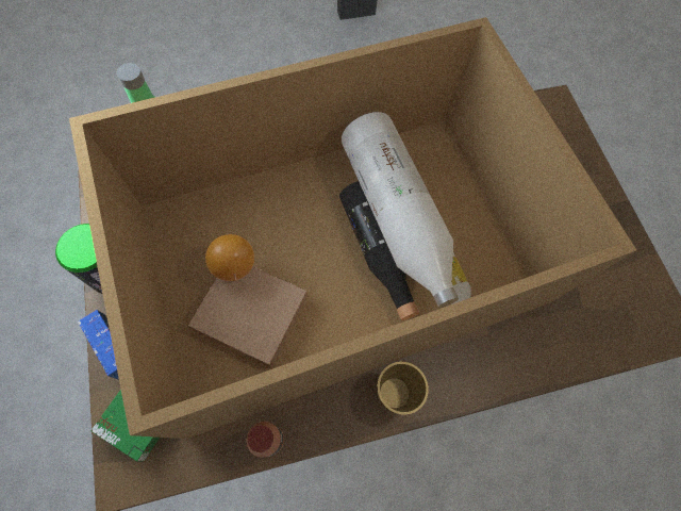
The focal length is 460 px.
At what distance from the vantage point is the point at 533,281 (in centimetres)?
53.6

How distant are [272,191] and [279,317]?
239 mm

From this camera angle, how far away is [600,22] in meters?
2.219

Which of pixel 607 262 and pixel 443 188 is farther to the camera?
pixel 443 188

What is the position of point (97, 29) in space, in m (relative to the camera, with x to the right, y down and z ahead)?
(-1.072, -0.997, 2.049)

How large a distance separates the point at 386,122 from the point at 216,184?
12.30 inches

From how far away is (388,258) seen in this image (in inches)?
27.96

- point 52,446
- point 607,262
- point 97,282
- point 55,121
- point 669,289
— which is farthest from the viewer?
point 55,121

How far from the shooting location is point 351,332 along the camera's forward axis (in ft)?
2.373

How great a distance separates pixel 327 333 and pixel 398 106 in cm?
40.1

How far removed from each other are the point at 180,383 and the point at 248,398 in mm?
191

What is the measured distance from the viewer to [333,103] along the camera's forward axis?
72.6 centimetres

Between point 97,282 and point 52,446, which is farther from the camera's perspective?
point 52,446

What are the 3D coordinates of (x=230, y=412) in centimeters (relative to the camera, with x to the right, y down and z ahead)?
(-13.4, 19.2, 56.7)

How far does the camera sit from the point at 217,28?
2086 millimetres

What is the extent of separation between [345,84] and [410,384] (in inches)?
17.94

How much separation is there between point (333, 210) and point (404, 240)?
0.198 metres

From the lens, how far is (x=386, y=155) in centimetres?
68.6

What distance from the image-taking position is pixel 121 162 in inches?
26.58

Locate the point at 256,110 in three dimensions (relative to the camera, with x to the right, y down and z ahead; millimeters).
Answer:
(-122, -212, 678)

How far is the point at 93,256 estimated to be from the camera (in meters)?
0.637

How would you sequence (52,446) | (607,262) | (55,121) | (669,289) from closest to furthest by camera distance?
(607,262), (669,289), (52,446), (55,121)

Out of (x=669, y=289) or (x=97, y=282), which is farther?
(x=669, y=289)
